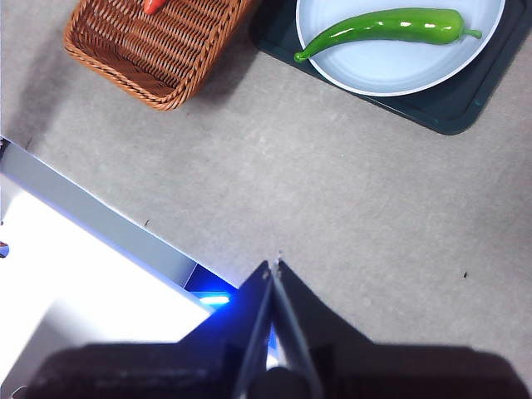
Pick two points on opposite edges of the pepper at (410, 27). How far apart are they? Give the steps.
Actual span ≈ 14.1 cm
Endpoints: (313, 39), (463, 21)
Span in pixels = √((463 - 313)² + (39 - 21)²) = 151 px
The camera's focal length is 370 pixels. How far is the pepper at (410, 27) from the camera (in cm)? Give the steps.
Depth = focal length × actual span / span in pixels = 370 × 14.1 / 151 = 34.5 cm
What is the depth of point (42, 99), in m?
0.53
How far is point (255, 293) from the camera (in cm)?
10.2
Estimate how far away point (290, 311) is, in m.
0.09
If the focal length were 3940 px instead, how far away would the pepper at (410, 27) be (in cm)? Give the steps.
Depth = focal length × actual span / span in pixels = 3940 × 14.1 / 151 = 367.9 cm
